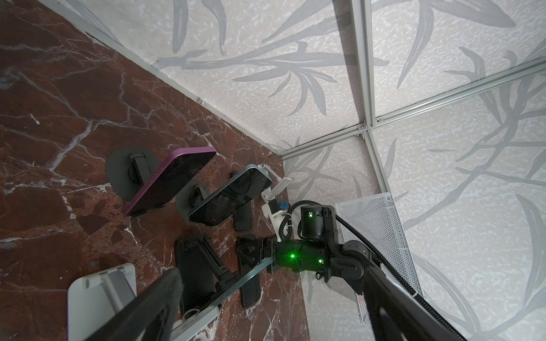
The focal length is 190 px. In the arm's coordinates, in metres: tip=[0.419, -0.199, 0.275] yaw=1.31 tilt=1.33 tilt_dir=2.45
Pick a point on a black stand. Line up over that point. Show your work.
Black stand: pixel (131, 164)
Spot straight below the gripper: (51, 302)
Offset right in the image ≈ 0.007 m
Offset up in the image ≈ 0.167 m
Image right, in the arm's axes = (cos(yaw), sin(yaw)) = (cos(1.31), sin(1.31)) = (0.258, 0.966)
Image up, in the arm's axes = (-sin(yaw), cos(yaw)) = (-0.966, 0.258)
Move = offset right * image right + offset up * image up = 0.007 * (0.258, 0.966) + 0.167 * (-0.966, 0.258) = (-0.160, 0.050) m
New position = tip + move = (0.419, -0.199) + (-0.160, 0.050) = (0.259, -0.149) m
Length of the move = sqrt((-0.160)^2 + 0.050^2) = 0.168 m
Lined up before the move (within 0.02 m)? 0.168 >= 0.02, so no
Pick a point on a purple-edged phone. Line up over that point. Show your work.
Purple-edged phone: pixel (184, 161)
Spot straight below the gripper: (51, 302)
Offset right in the image ≈ 0.018 m
Offset up in the image ≈ 0.132 m
Image right, in the arm's axes = (cos(yaw), sin(yaw)) = (cos(1.31), sin(1.31)) = (0.258, 0.966)
Image up, in the arm's axes = (-sin(yaw), cos(yaw)) = (-0.966, 0.258)
Move = offset right * image right + offset up * image up = 0.018 * (0.258, 0.966) + 0.132 * (-0.966, 0.258) = (-0.123, 0.051) m
New position = tip + move = (0.419, -0.199) + (-0.123, 0.051) = (0.296, -0.148) m
Length of the move = sqrt((-0.123)^2 + 0.051^2) = 0.133 m
Lined up before the move (within 0.02 m)? 0.133 >= 0.02, so no
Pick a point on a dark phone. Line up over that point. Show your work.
Dark phone: pixel (245, 186)
Spot straight below the gripper: (51, 302)
Offset right in the image ≈ 0.130 m
Offset up in the image ≈ 0.155 m
Image right, in the arm's axes = (cos(yaw), sin(yaw)) = (cos(1.31), sin(1.31)) = (0.258, 0.966)
Image up, in the arm's axes = (-sin(yaw), cos(yaw)) = (-0.966, 0.258)
Move = offset right * image right + offset up * image up = 0.130 * (0.258, 0.966) + 0.155 * (-0.966, 0.258) = (-0.116, 0.166) m
New position = tip + move = (0.419, -0.199) + (-0.116, 0.166) = (0.303, -0.033) m
Length of the move = sqrt((-0.116)^2 + 0.166^2) = 0.203 m
Lined up before the move (within 0.02 m)? 0.203 >= 0.02, so no
